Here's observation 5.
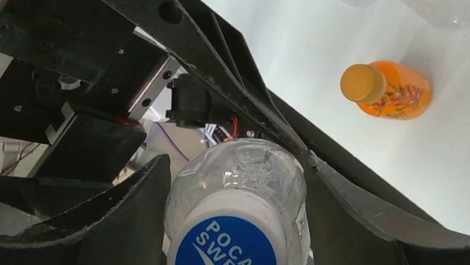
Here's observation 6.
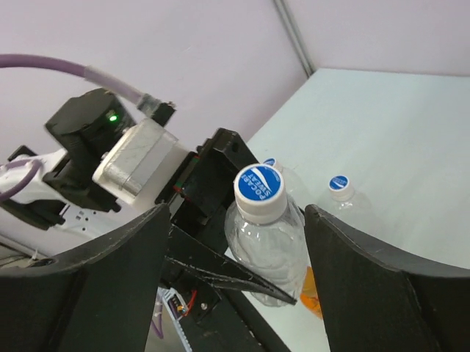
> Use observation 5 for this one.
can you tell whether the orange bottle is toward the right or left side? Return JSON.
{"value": "right"}
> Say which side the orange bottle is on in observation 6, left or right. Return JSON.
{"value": "right"}
